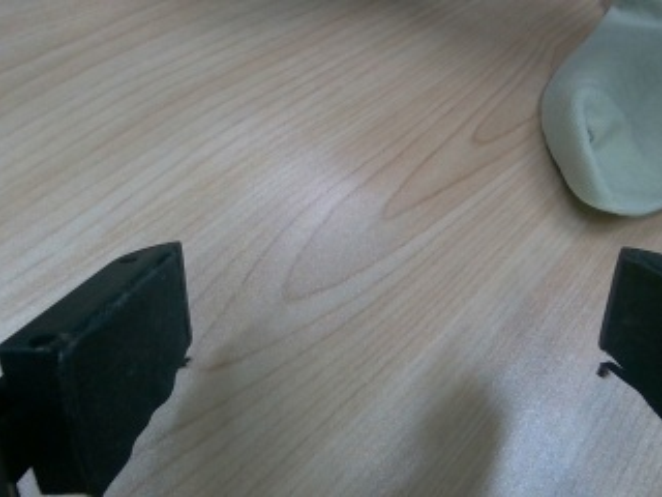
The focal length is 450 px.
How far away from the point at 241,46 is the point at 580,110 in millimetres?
123

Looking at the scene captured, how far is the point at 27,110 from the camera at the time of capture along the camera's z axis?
0.14 metres

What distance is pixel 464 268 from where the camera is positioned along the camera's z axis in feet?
0.43

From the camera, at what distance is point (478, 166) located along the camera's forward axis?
0.499 ft

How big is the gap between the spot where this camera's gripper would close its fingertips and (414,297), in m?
0.01

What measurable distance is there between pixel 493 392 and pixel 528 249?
0.05m

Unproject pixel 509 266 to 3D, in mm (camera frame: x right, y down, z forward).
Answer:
(54, 5, 133)

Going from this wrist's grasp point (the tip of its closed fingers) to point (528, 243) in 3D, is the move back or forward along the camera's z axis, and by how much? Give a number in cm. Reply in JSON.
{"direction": "forward", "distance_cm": 2.5}

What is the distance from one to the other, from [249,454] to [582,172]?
126 mm

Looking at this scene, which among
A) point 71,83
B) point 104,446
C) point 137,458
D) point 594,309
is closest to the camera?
point 104,446

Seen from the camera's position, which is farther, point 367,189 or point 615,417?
point 367,189

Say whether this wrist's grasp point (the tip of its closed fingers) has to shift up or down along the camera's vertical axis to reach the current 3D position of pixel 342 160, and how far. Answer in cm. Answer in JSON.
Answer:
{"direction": "up", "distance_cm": 3.6}

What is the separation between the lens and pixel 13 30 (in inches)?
6.31

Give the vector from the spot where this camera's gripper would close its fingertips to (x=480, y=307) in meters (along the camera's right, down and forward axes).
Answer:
(0.027, 0.009, 0.011)

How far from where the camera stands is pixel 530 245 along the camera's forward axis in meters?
0.14

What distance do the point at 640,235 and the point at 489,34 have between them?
0.11 m

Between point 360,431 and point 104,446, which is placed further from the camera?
point 360,431

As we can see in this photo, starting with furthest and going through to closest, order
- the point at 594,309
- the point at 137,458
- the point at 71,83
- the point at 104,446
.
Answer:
the point at 71,83, the point at 594,309, the point at 137,458, the point at 104,446

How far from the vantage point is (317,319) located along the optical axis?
118mm

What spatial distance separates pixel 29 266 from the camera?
11.7 centimetres

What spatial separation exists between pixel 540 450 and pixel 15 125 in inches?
6.79

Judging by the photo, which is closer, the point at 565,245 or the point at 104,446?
the point at 104,446

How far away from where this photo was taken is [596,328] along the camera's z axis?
0.12 m

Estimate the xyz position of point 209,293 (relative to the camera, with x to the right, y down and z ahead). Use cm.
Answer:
(-3.1, 1.2, 11.8)

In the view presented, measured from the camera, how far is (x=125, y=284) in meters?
0.07

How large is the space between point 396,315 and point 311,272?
2.6 centimetres

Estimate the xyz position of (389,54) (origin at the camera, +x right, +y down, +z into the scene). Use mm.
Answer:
(24, -77, 178)
